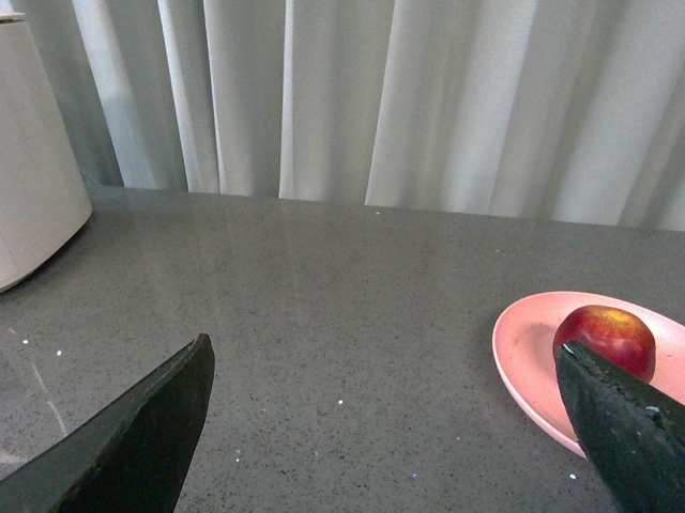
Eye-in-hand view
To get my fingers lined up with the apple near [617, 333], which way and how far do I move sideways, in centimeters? About 22.5 cm to the right.
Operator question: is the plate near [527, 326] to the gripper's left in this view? No.
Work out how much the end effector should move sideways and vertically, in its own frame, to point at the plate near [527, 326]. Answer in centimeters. Go 19.3 cm to the right and 22.2 cm down.
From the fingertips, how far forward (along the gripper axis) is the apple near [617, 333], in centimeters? Approx. 20.3 cm.
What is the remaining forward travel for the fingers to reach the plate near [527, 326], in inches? Roughly 11.4 in ahead of the tips.
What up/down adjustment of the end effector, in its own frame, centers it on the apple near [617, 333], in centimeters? The up/down move of the end effector in its own frame that lines it up with the apple near [617, 333] is 16.3 cm down.
